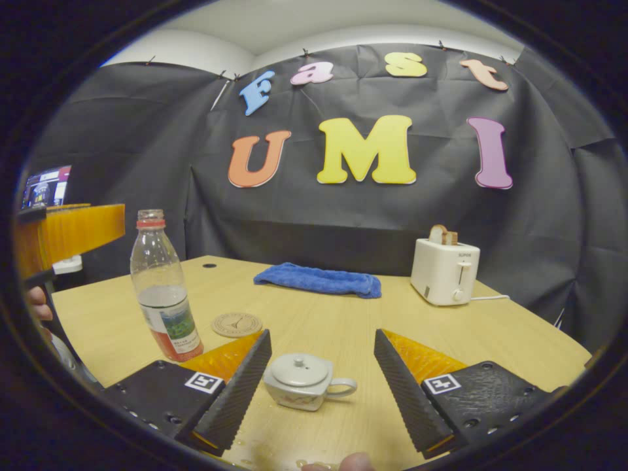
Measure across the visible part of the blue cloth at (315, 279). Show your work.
Actual span ≈ 35.3 cm
Opposite edges: (263, 272), (380, 288)
Span in the image = sqrt((380 - 263)^2 + (288 - 272)^2) = 118 px
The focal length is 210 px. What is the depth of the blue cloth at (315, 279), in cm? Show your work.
Depth = focal length * actual span / span in the image = 210 * 35.3 / 118 = 62.8 cm
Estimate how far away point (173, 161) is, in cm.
85.3
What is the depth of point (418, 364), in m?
0.089
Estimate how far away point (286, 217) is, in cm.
79.3
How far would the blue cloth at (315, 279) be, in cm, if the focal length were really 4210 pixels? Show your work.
Depth = focal length * actual span / span in the image = 4210 * 35.3 / 118 = 1259.4 cm
